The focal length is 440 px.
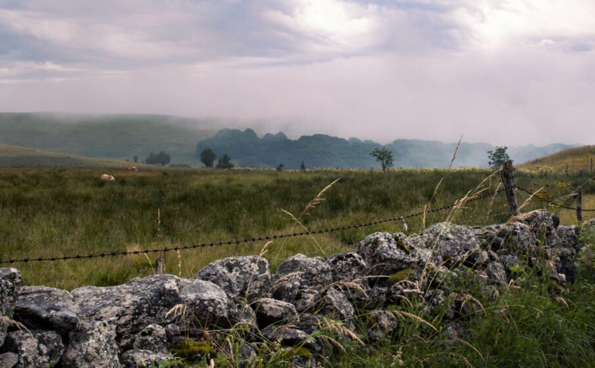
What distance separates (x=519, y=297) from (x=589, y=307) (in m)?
0.80

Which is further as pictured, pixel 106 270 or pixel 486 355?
pixel 106 270

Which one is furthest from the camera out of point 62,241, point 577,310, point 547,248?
point 62,241

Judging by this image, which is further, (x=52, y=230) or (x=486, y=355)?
(x=52, y=230)

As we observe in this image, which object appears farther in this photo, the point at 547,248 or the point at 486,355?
the point at 547,248

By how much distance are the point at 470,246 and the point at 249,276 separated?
2.61 meters

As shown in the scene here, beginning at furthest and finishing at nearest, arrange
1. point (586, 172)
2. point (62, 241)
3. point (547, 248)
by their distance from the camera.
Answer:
point (586, 172) > point (62, 241) > point (547, 248)

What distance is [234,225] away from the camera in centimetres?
900

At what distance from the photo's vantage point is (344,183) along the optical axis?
17606 mm

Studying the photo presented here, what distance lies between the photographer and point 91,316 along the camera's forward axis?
9.19 feet

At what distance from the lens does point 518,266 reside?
461cm

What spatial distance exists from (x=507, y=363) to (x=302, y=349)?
174 cm

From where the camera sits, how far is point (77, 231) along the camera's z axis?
7544 millimetres

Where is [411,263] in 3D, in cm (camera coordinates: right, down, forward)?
(113, 80, 437)

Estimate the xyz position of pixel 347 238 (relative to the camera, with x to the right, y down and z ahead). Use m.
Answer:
(0.87, 0.94, 7.59)

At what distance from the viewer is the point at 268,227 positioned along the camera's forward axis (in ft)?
29.1

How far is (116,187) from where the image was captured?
15.6 meters

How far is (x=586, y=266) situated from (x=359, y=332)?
3.77m

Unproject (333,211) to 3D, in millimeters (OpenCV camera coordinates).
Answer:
(916, 700, 11094)

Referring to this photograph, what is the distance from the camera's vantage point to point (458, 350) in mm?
3463

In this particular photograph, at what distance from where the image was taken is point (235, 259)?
3.82 m

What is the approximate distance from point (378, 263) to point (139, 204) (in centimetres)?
852

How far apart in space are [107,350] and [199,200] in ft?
31.4
